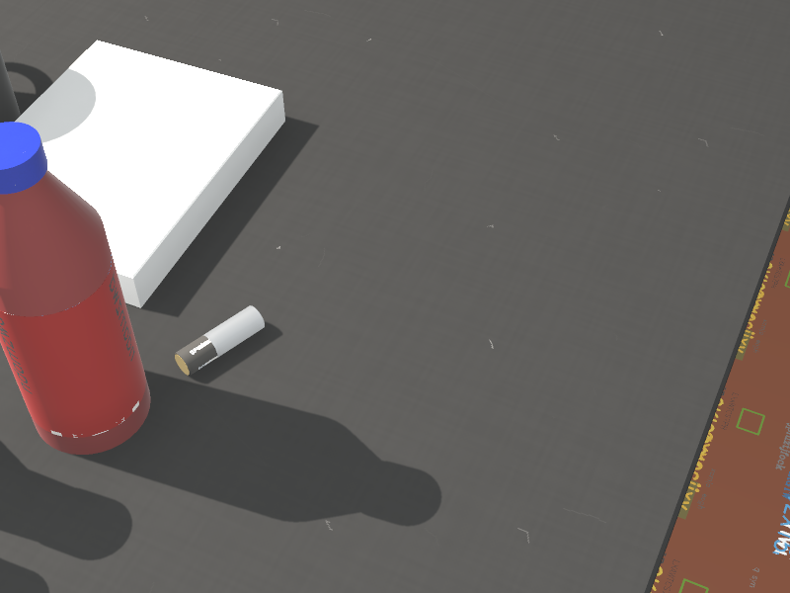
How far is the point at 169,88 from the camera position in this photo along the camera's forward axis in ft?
2.424

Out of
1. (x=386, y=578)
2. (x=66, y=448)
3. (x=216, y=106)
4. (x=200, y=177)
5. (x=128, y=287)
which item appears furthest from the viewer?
(x=216, y=106)

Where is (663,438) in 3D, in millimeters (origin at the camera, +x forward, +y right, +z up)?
(587, 136, -72)

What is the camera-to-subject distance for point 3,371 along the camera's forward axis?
620mm

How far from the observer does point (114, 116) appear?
0.721 metres

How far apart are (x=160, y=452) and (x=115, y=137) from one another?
0.220 metres

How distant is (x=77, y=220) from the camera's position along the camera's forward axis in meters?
0.498

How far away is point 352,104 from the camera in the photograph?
0.767m

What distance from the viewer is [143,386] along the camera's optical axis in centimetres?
58.9

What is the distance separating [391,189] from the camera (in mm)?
712

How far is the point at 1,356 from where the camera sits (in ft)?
2.057

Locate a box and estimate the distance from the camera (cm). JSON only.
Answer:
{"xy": [151, 149], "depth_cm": 70.0}

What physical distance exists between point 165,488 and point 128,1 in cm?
42.6

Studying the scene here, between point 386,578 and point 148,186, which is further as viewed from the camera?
point 148,186

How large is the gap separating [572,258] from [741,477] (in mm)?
883

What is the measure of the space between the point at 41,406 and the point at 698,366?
0.337 metres

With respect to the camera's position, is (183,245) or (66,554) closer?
(66,554)

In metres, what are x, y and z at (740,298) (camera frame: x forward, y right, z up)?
(0.649, 0.193, -0.001)
